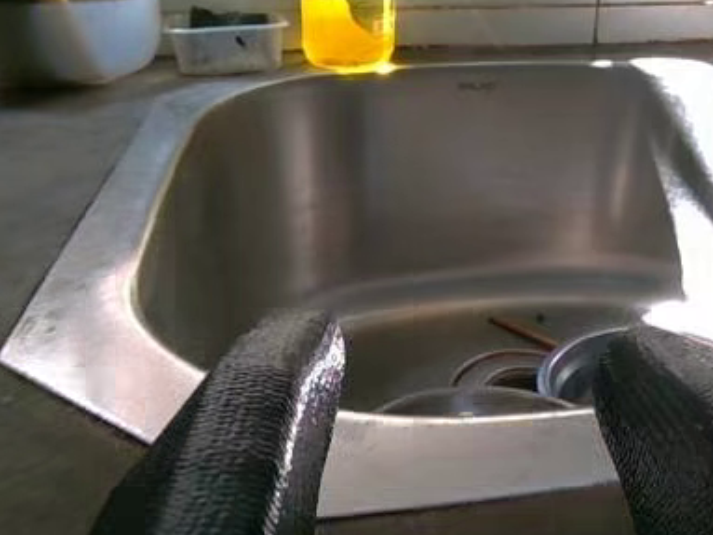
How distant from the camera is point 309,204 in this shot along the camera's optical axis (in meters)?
0.559

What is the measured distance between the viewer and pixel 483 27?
2.062ft

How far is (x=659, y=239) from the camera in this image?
2.006 feet

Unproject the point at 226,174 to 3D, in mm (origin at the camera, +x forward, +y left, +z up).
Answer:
(469, 78, 57)

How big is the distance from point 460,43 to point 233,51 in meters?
0.199

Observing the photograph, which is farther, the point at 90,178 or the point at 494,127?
the point at 494,127

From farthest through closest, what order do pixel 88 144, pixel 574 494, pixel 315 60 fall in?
1. pixel 315 60
2. pixel 88 144
3. pixel 574 494

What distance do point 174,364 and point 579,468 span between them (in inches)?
4.03

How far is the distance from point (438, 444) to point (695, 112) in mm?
499

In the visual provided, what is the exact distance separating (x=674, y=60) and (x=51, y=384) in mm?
555

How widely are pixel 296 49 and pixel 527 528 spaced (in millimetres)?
522

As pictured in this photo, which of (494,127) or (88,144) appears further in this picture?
(494,127)

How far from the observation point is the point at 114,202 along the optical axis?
308 millimetres

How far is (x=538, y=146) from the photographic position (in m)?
0.603

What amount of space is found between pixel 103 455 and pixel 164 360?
3.9 cm

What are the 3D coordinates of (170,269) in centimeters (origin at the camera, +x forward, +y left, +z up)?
(29.9, 7.1, -0.1)

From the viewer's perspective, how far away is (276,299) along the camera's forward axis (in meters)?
0.536

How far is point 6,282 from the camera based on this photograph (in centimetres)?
24.3

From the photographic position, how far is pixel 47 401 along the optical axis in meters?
0.179

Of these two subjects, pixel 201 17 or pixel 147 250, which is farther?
pixel 201 17

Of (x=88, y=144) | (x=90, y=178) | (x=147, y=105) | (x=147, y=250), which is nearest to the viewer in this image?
(x=147, y=250)

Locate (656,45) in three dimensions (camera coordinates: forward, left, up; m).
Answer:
(0.632, -0.258, 0.191)

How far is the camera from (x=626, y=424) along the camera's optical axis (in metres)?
0.094
